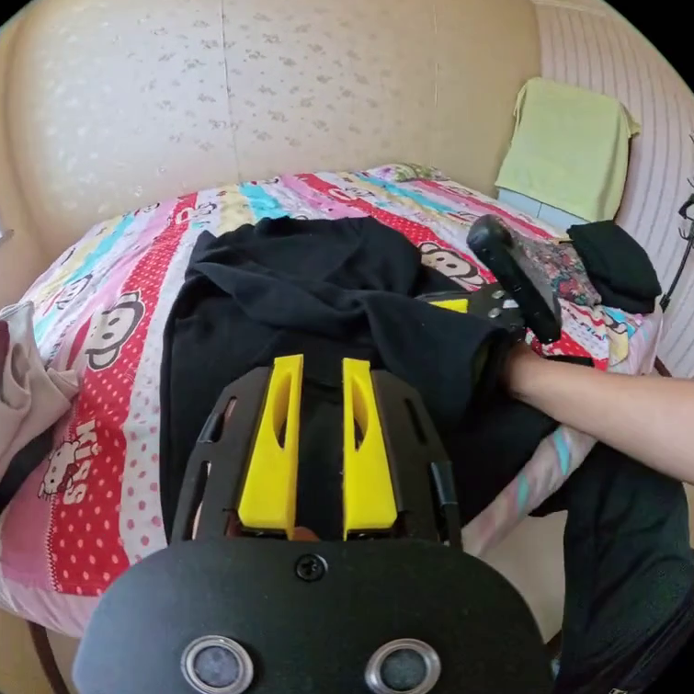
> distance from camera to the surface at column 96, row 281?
51.3 centimetres
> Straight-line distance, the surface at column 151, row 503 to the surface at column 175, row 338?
22.0 centimetres
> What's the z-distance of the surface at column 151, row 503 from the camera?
16.8 centimetres
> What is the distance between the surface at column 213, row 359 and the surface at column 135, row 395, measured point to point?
11.8 centimetres
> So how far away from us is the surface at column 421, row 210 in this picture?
91.2 centimetres
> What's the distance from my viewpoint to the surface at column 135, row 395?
25.6 centimetres
